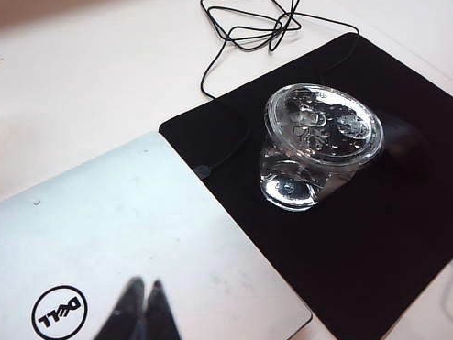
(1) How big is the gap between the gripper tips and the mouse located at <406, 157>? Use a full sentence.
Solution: The mouse located at <406, 157> is located 43 cm from the end effector's fingertips.
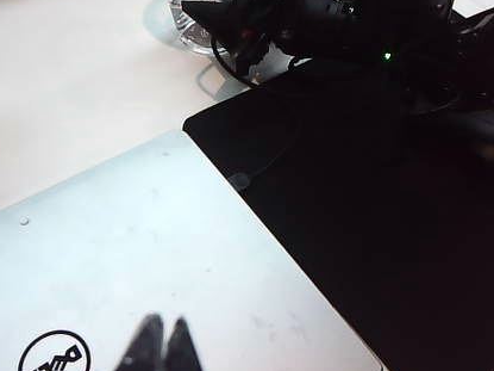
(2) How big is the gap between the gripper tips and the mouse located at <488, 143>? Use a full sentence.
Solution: The mouse located at <488, 143> is located 43 cm from the end effector's fingertips.
